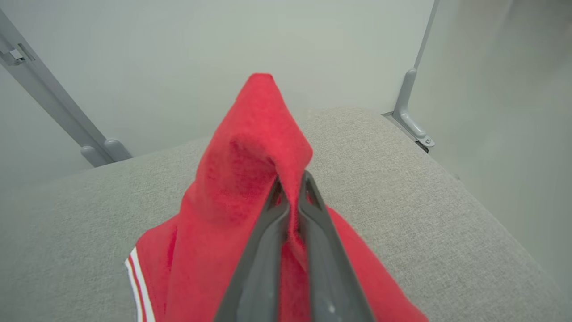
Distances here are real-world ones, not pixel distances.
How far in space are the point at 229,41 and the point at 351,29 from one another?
0.322 m

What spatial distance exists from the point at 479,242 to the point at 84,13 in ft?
2.372

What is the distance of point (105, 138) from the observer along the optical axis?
0.592 m

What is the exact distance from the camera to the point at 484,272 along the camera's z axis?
20.2 cm

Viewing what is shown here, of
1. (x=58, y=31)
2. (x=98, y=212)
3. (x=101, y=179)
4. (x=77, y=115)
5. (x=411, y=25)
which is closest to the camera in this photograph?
(x=98, y=212)

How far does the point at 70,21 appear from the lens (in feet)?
1.329

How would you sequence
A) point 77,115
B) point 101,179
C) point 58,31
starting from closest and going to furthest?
1. point 101,179
2. point 58,31
3. point 77,115

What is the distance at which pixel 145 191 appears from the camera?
10.93 inches

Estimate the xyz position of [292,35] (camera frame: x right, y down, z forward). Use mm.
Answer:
(17, -313, 550)

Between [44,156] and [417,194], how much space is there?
87.2 cm

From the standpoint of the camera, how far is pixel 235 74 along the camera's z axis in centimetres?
57.3

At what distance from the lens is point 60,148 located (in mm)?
568

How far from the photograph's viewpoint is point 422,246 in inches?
8.71

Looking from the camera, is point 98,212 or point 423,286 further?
point 98,212

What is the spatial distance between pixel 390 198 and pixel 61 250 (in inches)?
14.58

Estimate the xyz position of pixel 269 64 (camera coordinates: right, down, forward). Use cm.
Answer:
(-4.2, -25.3, 58.2)

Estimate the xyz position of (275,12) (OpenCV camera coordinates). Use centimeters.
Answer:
(-2.2, -34.1, 50.3)

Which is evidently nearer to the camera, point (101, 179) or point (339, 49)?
point (101, 179)

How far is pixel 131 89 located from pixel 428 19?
823 millimetres

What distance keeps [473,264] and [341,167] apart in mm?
167

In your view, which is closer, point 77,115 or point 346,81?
point 77,115

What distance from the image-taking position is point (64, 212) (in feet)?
0.851

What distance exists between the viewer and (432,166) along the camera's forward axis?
0.301 metres
